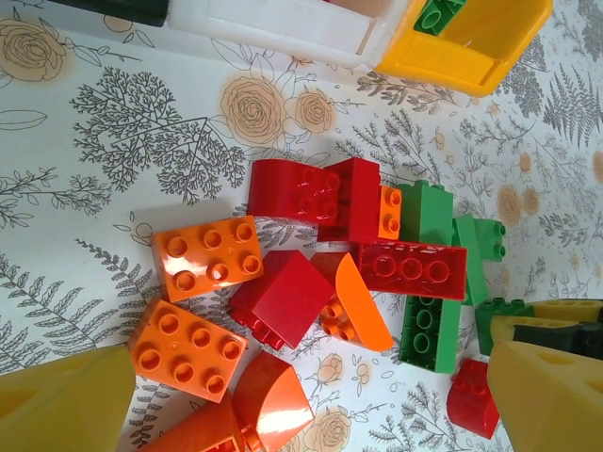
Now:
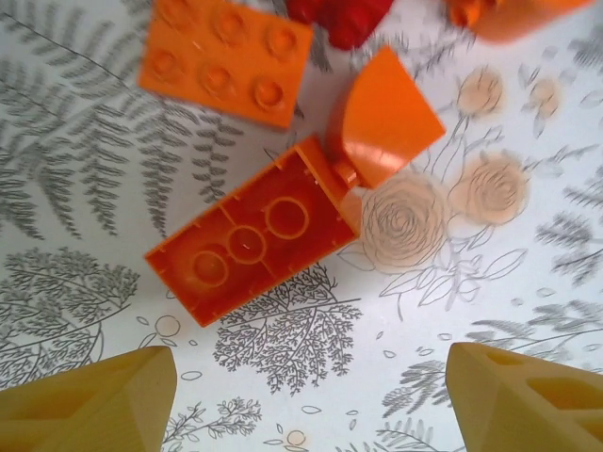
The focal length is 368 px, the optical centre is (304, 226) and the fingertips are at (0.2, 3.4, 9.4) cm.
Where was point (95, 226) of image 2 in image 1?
out of view
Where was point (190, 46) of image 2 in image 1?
[170, 344]
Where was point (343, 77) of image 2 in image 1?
[253, 351]
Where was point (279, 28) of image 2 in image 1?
[231, 342]
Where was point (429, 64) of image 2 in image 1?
[305, 349]
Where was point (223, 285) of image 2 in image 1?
out of view
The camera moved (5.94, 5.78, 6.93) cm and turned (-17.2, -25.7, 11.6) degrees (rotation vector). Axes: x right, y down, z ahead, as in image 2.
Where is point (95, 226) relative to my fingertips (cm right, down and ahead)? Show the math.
Match in image 1: out of view, so can't triangulate
Estimated depth: about 13.3 cm
Right of the camera = (x - centre x) * depth / focal length = (95 - 304) * 13.3 / 368 = -7.6 cm
Down from the camera = (y - centre y) * depth / focal length = (226 - 226) * 13.3 / 368 = 0.0 cm
Offset = (right, down, depth) - fingertips = (-7.6, 0.0, 13.3) - (0.2, 3.4, 9.4) = (-7.8, -3.4, 3.9) cm
If I closed now, would that point be between the fingertips? no
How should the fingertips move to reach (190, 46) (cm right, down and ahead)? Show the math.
Match in image 1: (170, 344)
Lens distortion: small
Without the rotation = (170, 344) rotated by (17.2, 25.7, -11.6) degrees = (356, 232)
Parallax in y = 232 - 46 = 186 px
Pixels from centre = 232 - 226 = 6 px
Depth = (focal length * move down - pixels from centre * move ahead) / parallax = (368 * 5.78 - 6 * 6.93) / 186 = (2127.04 - 41.58) / 186 = 2085.46 / 186 = 11.2 cm
Right of the camera = (x - centre x) * depth / focal length = (190 - 304) * 11.2 / 368 = -3.5 cm
Down from the camera = (y - centre y) * depth / focal length = (46 - 226) * 11.2 / 368 = -5.5 cm
Offset = (right, down, depth) - fingertips = (-3.5, -5.5, 11.2) - (0.2, 3.4, 9.4) = (-3.7, -8.9, 1.8) cm
If I closed now, would that point be between the fingertips? no
